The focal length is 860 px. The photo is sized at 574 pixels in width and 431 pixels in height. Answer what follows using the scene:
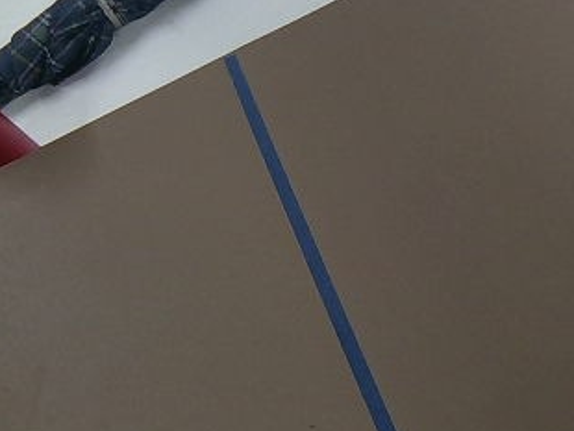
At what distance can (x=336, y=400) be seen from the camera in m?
0.503

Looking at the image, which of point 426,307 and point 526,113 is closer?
point 426,307

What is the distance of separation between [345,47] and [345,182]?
110mm

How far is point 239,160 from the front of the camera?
0.602 meters

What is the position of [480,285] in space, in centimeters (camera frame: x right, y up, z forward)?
(11.5, -4.2, 50.5)

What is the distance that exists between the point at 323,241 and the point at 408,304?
0.240ft

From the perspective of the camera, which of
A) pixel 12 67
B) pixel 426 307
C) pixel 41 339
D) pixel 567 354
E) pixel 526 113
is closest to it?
pixel 567 354

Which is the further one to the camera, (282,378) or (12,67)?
(12,67)

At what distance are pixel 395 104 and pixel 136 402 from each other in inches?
10.05

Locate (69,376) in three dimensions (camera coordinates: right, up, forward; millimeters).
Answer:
(-138, -103, 569)

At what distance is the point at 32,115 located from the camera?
821 mm

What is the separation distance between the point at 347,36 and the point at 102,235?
221 mm

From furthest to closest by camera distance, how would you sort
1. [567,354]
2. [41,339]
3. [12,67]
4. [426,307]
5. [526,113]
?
[12,67], [41,339], [526,113], [426,307], [567,354]

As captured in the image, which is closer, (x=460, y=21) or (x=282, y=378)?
(x=282, y=378)

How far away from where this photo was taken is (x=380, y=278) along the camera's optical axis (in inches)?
20.79

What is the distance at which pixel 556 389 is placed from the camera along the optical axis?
463mm

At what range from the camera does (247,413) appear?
51.8 cm

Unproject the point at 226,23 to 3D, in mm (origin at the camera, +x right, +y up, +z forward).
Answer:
(-53, 174, 799)

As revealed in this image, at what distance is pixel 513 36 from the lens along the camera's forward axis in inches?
22.63

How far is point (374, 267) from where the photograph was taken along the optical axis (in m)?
0.533

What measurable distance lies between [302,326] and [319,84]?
0.179 meters

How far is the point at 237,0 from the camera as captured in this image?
806mm

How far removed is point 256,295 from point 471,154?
16.4cm
